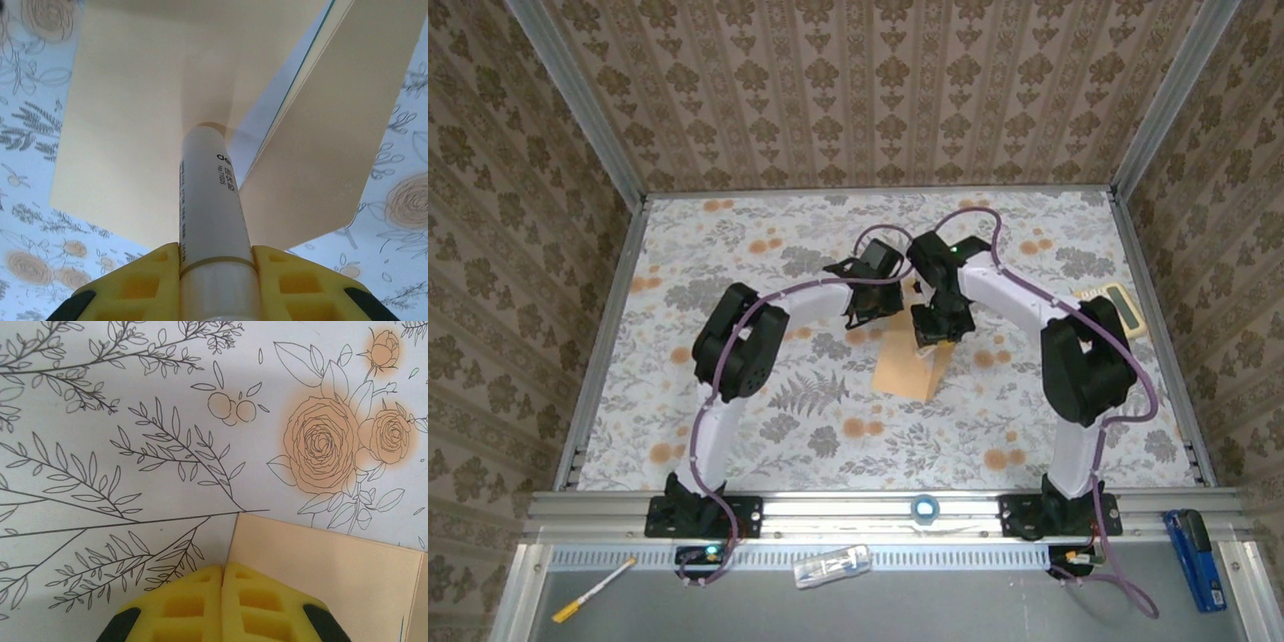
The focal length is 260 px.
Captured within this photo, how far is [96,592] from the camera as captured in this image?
8.1 centimetres

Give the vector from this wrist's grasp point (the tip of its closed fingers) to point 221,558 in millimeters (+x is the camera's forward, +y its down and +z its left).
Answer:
(2, -6, 0)

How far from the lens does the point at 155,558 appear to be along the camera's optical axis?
0.087 m

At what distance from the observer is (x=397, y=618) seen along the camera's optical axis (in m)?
0.127

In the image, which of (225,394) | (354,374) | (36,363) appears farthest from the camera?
(354,374)

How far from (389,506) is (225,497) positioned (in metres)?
0.087

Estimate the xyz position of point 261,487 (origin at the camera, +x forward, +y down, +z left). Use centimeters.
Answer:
(10.0, 0.2, -1.7)

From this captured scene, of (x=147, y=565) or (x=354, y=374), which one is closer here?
(x=147, y=565)

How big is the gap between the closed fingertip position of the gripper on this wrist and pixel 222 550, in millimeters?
9

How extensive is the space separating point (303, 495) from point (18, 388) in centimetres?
10.2

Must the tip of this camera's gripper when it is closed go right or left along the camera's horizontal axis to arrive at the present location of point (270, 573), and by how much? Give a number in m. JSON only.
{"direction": "right", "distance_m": 0.019}

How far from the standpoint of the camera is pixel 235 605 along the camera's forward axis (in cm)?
6.5

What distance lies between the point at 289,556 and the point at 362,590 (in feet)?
0.147

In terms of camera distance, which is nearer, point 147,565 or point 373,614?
point 147,565

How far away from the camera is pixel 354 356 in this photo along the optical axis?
11.4cm

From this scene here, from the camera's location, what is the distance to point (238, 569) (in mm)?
85

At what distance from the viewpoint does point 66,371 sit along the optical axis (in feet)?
0.249

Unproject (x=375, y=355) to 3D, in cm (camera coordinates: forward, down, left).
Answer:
(11.9, -5.8, -7.3)

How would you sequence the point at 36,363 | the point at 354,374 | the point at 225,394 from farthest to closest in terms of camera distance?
the point at 354,374 → the point at 225,394 → the point at 36,363

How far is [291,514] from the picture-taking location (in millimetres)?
105

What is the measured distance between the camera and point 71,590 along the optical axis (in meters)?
0.079

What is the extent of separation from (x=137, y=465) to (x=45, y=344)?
43 mm

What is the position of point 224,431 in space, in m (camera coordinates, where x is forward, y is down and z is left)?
(0.094, -0.018, -0.003)

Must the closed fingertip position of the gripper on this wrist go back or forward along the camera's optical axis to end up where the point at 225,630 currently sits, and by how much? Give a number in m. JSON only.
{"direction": "back", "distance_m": 0.038}

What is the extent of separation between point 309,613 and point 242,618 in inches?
0.62

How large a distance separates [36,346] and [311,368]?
0.317 ft

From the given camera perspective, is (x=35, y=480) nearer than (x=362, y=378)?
Yes
